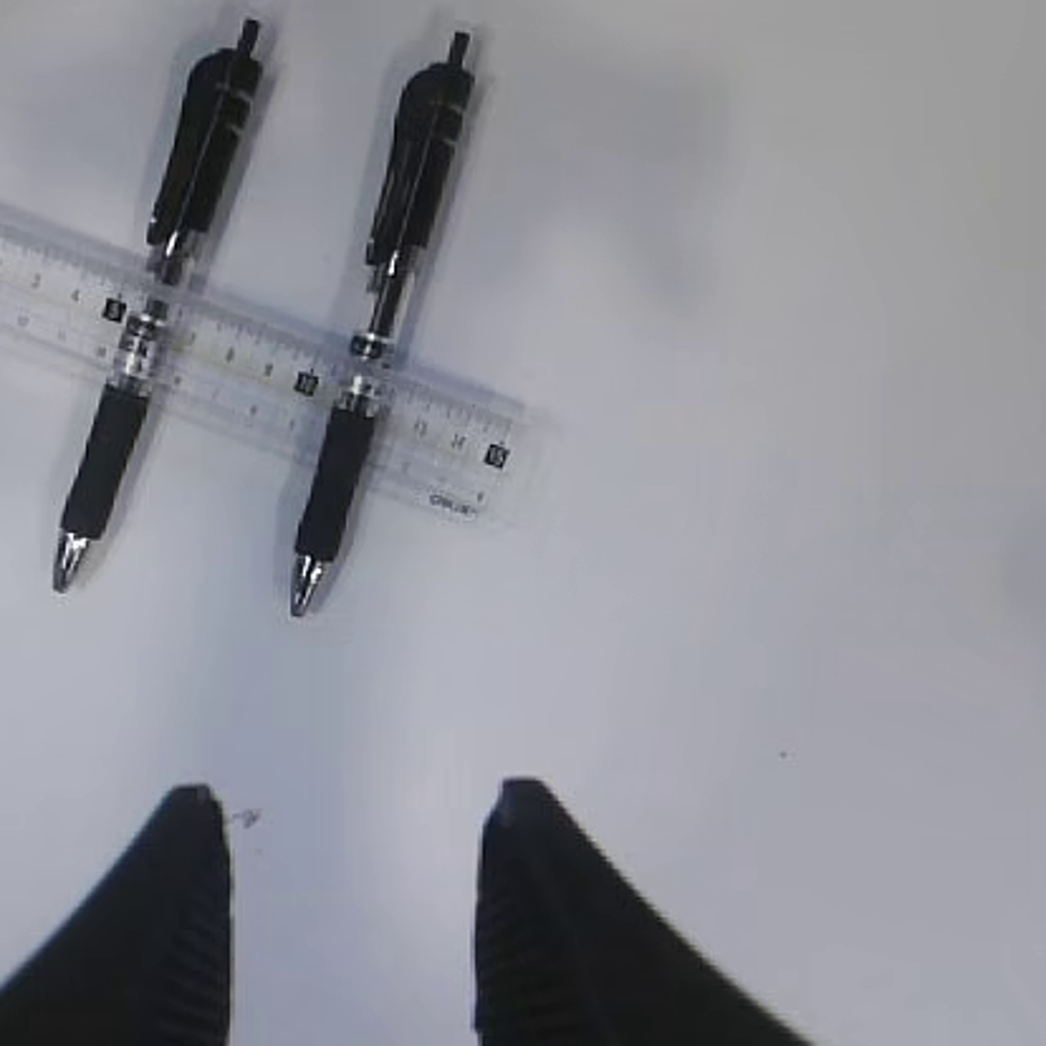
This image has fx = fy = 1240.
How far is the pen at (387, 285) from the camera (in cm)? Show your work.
True size ≈ 13.7 cm
Edges: (306, 611), (443, 62)
Size in pixels = sqrt((443 - 306)^2 + (611 - 62)^2) = 566 px
Depth = focal length * true size / size in pixels = 1240 * 13.7 / 566 = 30.0 cm
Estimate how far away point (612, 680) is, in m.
0.321
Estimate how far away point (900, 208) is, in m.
0.306
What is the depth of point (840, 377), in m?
0.311
